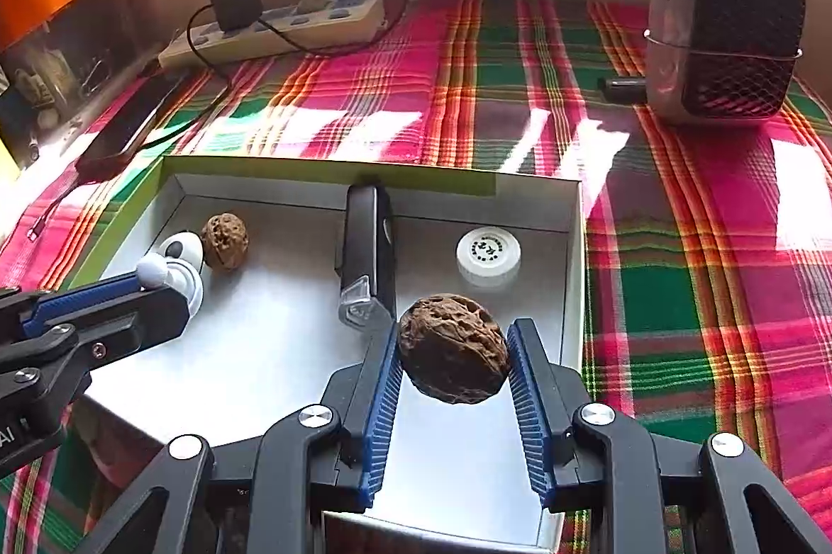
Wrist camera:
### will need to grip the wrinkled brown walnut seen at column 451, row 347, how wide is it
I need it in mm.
about 27 mm

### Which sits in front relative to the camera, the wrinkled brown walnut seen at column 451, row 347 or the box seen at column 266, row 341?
the wrinkled brown walnut

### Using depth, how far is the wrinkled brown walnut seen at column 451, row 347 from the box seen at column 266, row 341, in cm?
about 11.6 cm

